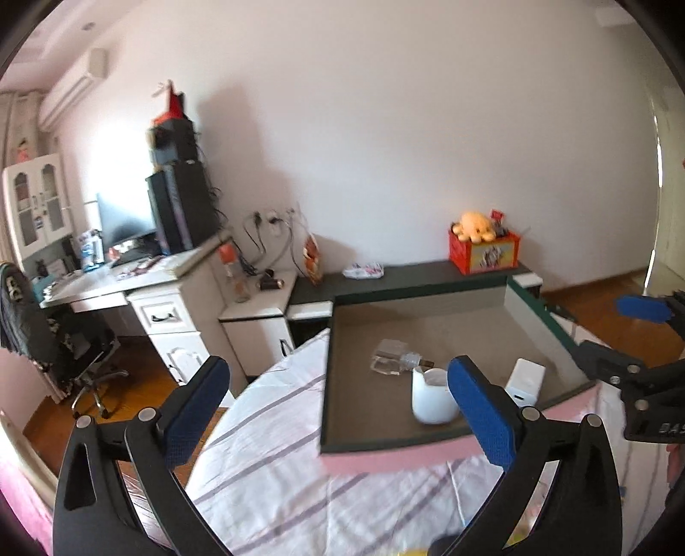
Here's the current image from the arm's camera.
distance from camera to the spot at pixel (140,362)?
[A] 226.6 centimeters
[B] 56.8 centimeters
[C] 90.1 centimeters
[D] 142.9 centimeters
D
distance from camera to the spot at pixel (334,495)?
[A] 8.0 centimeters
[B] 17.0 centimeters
B
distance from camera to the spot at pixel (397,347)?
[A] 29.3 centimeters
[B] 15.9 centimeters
A
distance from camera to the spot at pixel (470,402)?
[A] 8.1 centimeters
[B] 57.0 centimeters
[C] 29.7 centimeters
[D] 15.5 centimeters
A
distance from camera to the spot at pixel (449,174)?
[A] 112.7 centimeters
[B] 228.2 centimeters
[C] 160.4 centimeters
A
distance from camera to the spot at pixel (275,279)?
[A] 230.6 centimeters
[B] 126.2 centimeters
B
